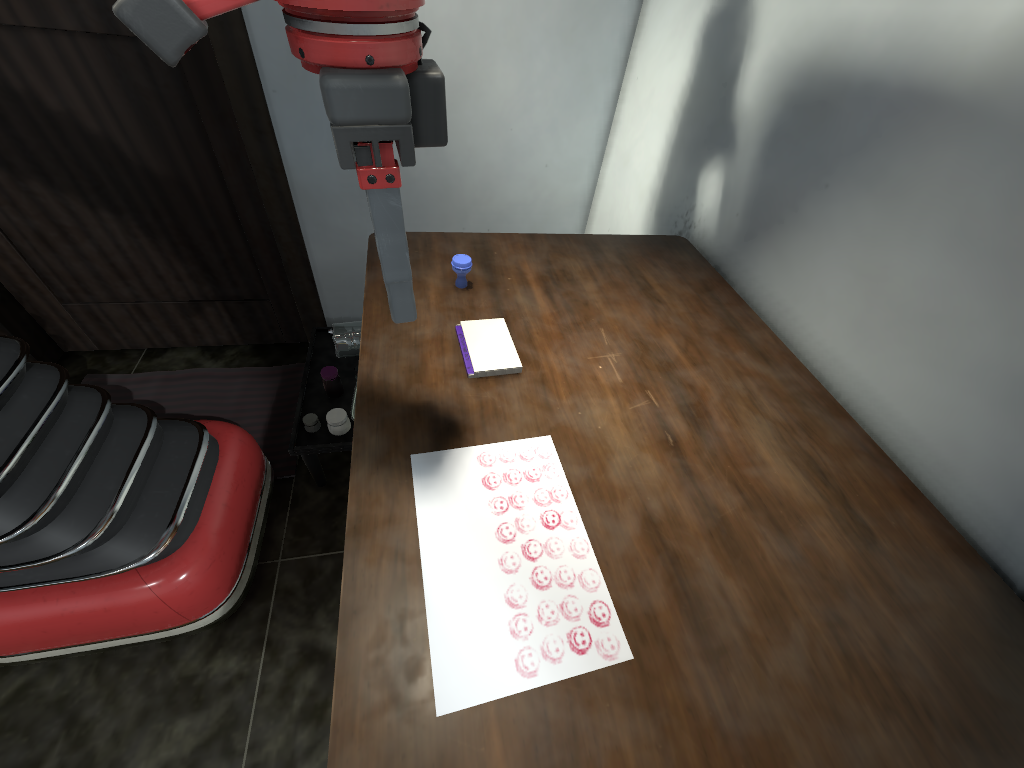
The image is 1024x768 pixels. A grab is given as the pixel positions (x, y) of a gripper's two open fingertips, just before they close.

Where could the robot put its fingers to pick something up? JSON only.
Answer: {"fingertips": [[444, 276], [477, 278]]}

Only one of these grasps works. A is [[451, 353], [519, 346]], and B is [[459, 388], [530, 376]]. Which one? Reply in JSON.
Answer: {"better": "A", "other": "slips"}

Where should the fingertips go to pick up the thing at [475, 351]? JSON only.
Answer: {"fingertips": [[451, 352], [519, 346]]}

